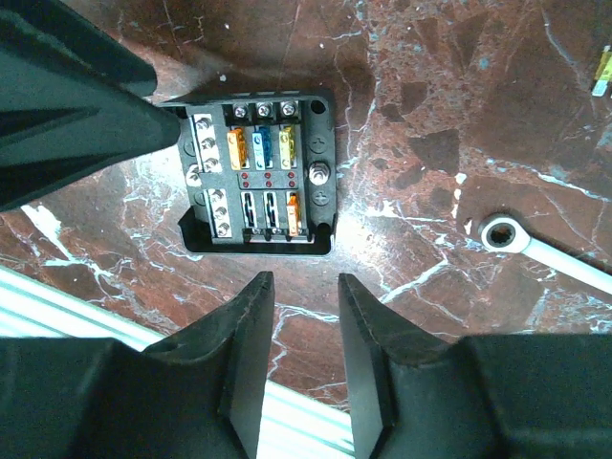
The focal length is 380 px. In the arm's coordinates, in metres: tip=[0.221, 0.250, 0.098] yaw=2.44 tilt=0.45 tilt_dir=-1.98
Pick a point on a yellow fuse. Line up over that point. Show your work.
Yellow fuse: at (236, 143)
Where the gripper would land: (316, 210)
Offset right in the image ≈ -0.037 m
Offset up in the image ≈ 0.041 m
Image right, in the arm's axes = (cos(yaw), sin(yaw)) = (cos(2.44), sin(2.44)) = (-0.764, 0.645)
Image up, in the arm's axes = (-sin(yaw), cos(yaw)) = (-0.645, -0.764)
Move = offset right × image right + offset up × image up = -0.037 × (-0.764, 0.645) + 0.041 × (-0.645, -0.764) = (0.002, -0.055) m
Goal = tip + move = (0.221, 0.250) + (0.002, -0.055) = (0.223, 0.195) m
Length of the move = √(0.002² + (-0.055)²) = 0.055 m
Already lined up (within 0.02 m)? 0.055 ≥ 0.02, so no
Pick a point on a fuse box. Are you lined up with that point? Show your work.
Fuse box: at (258, 150)
Where the gripper would land: (316, 210)
Offset right in the image ≈ -0.027 m
Offset up in the image ≈ 0.036 m
Image right, in the arm's axes = (cos(yaw), sin(yaw)) = (cos(2.44), sin(2.44)) = (-0.764, 0.645)
Image up, in the arm's axes = (-sin(yaw), cos(yaw)) = (-0.645, -0.764)
Move = offset right × image right + offset up × image up = -0.027 × (-0.764, 0.645) + 0.036 × (-0.645, -0.764) = (-0.003, -0.045) m
Goal = tip + move = (0.221, 0.250) + (-0.003, -0.045) = (0.218, 0.205) m
Length of the move = √((-0.003)² + (-0.045)²) = 0.045 m
Lined up (within 0.02 m)? 0.045 ≥ 0.02, so no
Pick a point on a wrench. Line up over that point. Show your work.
Wrench: at (502, 233)
Where the gripper would land: (316, 210)
Offset right in the image ≈ 0.107 m
Offset up in the image ≈ -0.015 m
Image right, in the arm's axes = (cos(yaw), sin(yaw)) = (cos(2.44), sin(2.44)) = (-0.764, 0.645)
Image up, in the arm's axes = (-sin(yaw), cos(yaw)) = (-0.645, -0.764)
Move = offset right × image right + offset up × image up = 0.107 × (-0.764, 0.645) + (-0.015) × (-0.645, -0.764) = (-0.072, 0.080) m
Goal = tip + move = (0.221, 0.250) + (-0.072, 0.080) = (0.149, 0.330) m
Length of the move = √((-0.072)² + 0.080²) = 0.108 m
Already lined up (within 0.02 m)? 0.108 ≥ 0.02, so no
